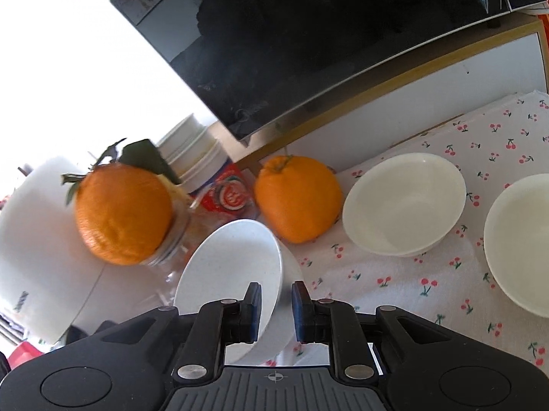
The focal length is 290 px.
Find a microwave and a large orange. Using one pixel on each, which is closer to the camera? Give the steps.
Microwave: at (259, 35), depth ≈ 23.9 cm
Large orange: at (297, 193), depth ≈ 28.0 cm
Depths: 23.9 < 28.0
Closer to the camera: microwave
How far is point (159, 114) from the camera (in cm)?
49.9
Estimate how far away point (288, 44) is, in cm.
24.4
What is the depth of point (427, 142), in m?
0.305
